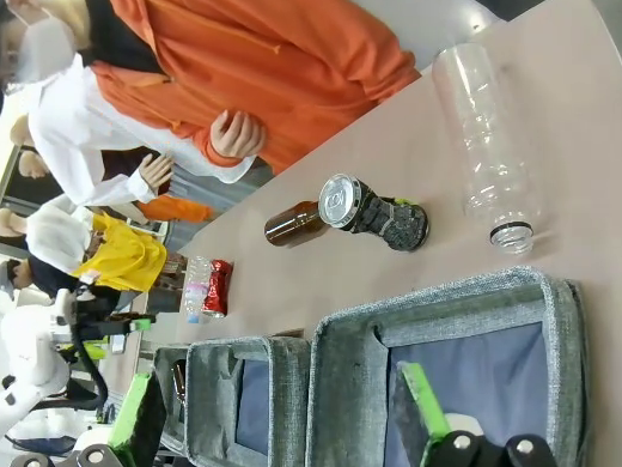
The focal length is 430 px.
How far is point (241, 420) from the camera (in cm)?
74.5
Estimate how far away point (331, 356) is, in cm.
49.1
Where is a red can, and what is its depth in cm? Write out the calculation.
Position in the image: (218, 286)
Opposite edges: (214, 316), (221, 260)
Size in pixels = sqrt((221 - 214)**2 + (316 - 260)**2) = 56 px
Actual size ~ 12.7 cm
Distance = focal length * actual size / size in pixels = 430 * 12.7 / 56 = 97.5 cm
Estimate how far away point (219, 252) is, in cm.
108.3
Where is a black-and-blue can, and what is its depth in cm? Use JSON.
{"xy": [374, 214], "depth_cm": 45.2}
